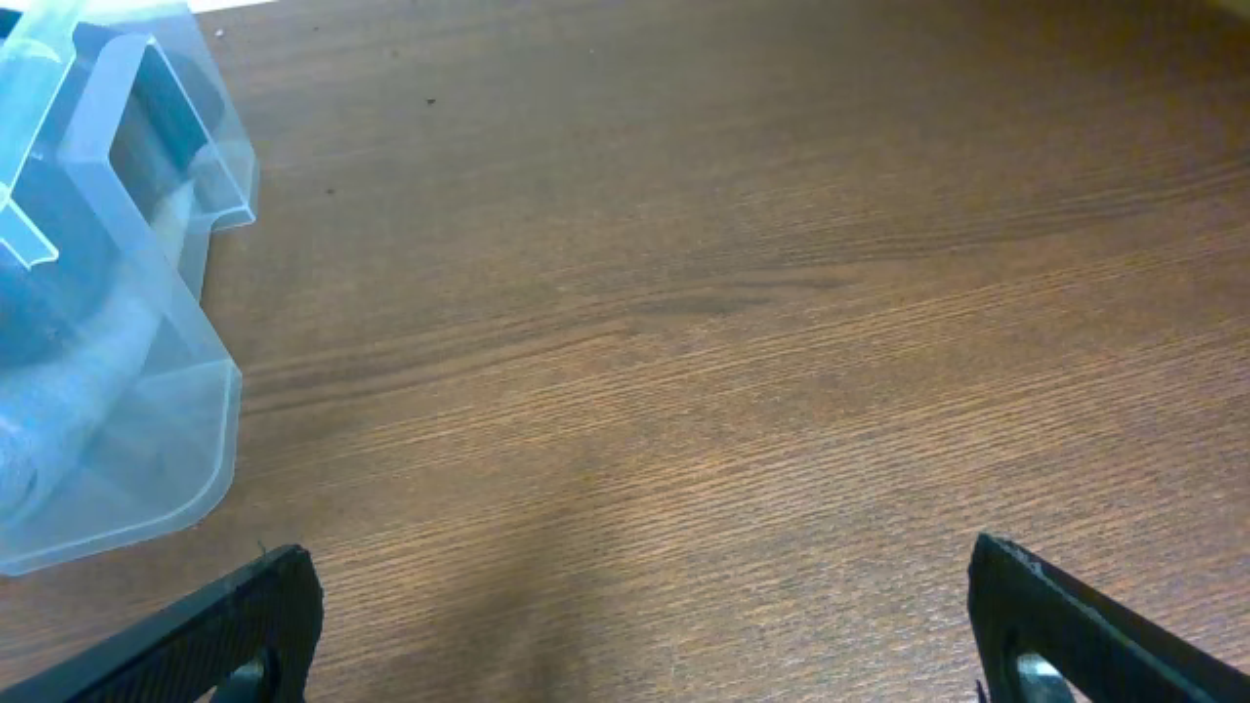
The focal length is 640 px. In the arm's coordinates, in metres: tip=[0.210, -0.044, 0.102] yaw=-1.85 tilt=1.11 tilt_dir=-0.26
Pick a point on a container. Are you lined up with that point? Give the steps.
Container: pixel (92, 461)
Where the gripper would land, going straight down: below the picture
Error right in the picture: about -0.199 m
Error up in the picture: about 0.080 m
Picture right, in the arm's axes = (cos(yaw), sin(yaw)) = (cos(-1.85), sin(-1.85)) = (-0.276, -0.961)
Picture up, in the arm's axes = (-sin(yaw), cos(yaw)) = (0.961, -0.276)
Move = error right * picture right + error up * picture up = -0.199 * (-0.276, -0.961) + 0.080 * (0.961, -0.276) = (0.132, 0.169) m
Target = tip + move = (0.210, -0.044) + (0.132, 0.169) = (0.342, 0.125) m
Length of the move = sqrt(0.132^2 + 0.169^2) = 0.214 m
Lined up (within 0.02 m)? 0.214 >= 0.02, so no
